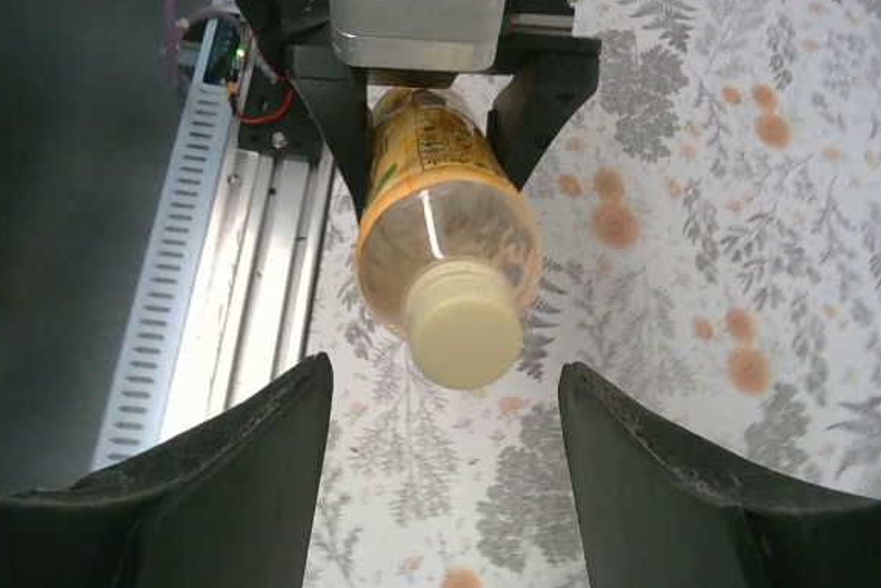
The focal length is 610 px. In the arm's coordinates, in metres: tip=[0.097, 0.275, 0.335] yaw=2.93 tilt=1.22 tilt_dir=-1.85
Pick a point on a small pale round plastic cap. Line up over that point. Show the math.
Small pale round plastic cap: at (465, 322)
Going straight down, the gripper lands at: (439, 380)
Error right in the picture ≈ 0.004 m
Error up in the picture ≈ 0.012 m
Picture right, in the arm's axes = (cos(yaw), sin(yaw)) = (cos(2.93), sin(2.93)) = (-0.978, 0.210)
Picture up, in the arm's axes = (-sin(yaw), cos(yaw)) = (-0.210, -0.978)
Move = error right * picture right + error up * picture up = 0.004 * (-0.978, 0.210) + 0.012 * (-0.210, -0.978) = (-0.006, -0.011) m
Target = tip + move = (0.097, 0.275) + (-0.006, -0.011) = (0.091, 0.264) m
Distance to move = sqrt((-0.006)^2 + (-0.011)^2) = 0.013 m
Lined up to begin with (within 0.02 m)? 0.013 < 0.02, so yes
